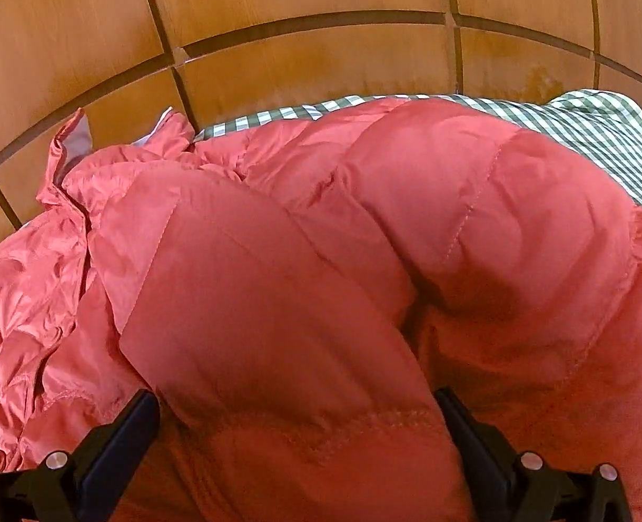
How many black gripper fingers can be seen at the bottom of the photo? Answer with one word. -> Two
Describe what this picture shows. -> A puffy coral-red padded garment lies bunched up in front of two black gripper fingers, with a checked cloth behind it and a brown tiled surface beyond.
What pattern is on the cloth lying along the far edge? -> Green and white checks
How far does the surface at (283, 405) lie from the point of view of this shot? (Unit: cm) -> 8.7
